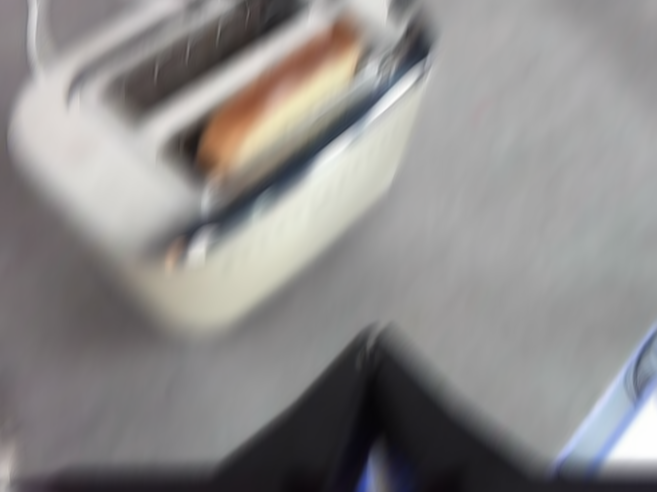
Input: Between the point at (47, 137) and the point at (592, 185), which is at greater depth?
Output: the point at (592, 185)
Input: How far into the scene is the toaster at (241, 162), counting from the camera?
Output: 13.5 in
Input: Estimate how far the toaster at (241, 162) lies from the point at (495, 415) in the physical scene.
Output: 11.4 in
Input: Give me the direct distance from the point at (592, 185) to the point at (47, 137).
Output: 18.1 in
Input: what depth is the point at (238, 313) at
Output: 18.8 in
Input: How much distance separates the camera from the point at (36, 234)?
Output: 20.2 in
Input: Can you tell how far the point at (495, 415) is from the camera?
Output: 18.8 in
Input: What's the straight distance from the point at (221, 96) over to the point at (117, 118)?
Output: 2.3 in
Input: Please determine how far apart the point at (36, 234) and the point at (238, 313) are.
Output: 7.1 in
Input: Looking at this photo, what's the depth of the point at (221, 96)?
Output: 14.2 in
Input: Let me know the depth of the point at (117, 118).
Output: 13.8 in
